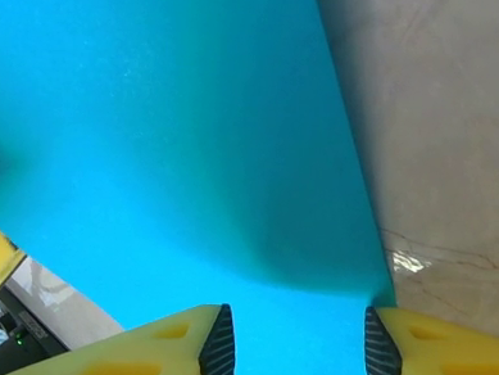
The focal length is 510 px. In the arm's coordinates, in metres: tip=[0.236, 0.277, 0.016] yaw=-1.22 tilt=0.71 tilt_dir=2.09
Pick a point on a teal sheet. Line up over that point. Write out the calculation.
Teal sheet: at (112, 69)
Where the gripper would land: (320, 309)
Offset right in the picture ~ -0.040 m
Offset up in the picture ~ 0.043 m
Picture right, in the arm's axes = (cos(yaw), sin(yaw)) = (cos(-1.22), sin(-1.22)) = (0.344, -0.939)
Picture up, in the arm's axes = (-sin(yaw), cos(yaw)) = (0.939, 0.344)
Move = offset right * picture right + offset up * picture up = -0.040 * (0.344, -0.939) + 0.043 * (0.939, 0.344) = (0.027, 0.052) m
Target = tip + move = (0.236, 0.277) + (0.027, 0.052) = (0.263, 0.329) m
Distance to move = sqrt(0.027**2 + 0.052**2) = 0.059 m
Lined up to begin with (within 0.02 m)? 0.059 >= 0.02, so no
